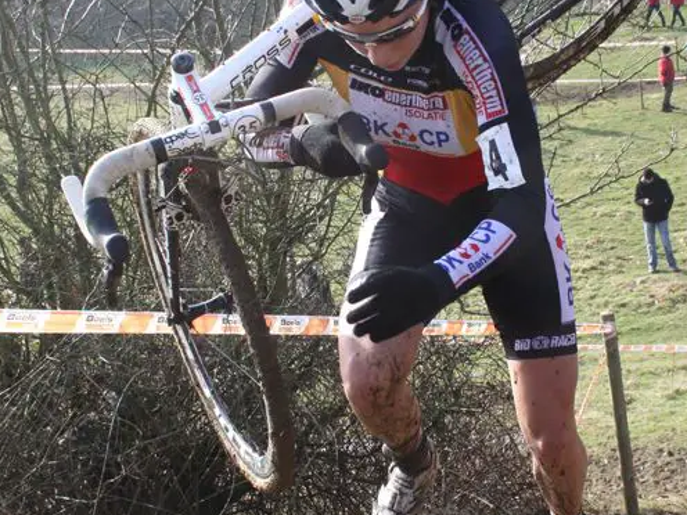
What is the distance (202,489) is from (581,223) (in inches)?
587

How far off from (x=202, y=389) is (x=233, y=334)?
241 cm

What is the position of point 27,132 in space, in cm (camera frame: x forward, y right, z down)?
(943, -229, -92)

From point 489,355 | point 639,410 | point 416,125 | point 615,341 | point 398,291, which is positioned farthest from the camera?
point 639,410

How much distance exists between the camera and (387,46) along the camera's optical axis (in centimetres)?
499

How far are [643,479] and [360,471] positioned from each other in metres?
2.98

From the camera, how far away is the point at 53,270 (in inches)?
366

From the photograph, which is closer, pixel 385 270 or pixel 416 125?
pixel 385 270

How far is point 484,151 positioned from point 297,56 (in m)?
1.06

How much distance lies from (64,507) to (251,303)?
433cm

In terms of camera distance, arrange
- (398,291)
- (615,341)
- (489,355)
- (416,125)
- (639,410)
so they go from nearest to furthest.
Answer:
(398,291)
(416,125)
(615,341)
(489,355)
(639,410)

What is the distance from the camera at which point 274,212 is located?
30.2 ft

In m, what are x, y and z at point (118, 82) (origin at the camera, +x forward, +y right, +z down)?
(9.76, -1.70, -1.34)

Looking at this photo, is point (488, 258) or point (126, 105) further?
point (126, 105)

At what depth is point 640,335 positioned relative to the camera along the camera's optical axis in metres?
16.8

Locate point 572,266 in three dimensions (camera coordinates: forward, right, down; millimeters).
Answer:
(20068, 3678, 150)

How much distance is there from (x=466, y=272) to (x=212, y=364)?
4531mm

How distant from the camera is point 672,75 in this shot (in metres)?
27.7

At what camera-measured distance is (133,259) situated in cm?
885

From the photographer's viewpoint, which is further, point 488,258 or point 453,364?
point 453,364

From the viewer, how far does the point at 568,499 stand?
5.66m

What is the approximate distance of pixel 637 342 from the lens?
16559 mm

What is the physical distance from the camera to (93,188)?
4413 millimetres
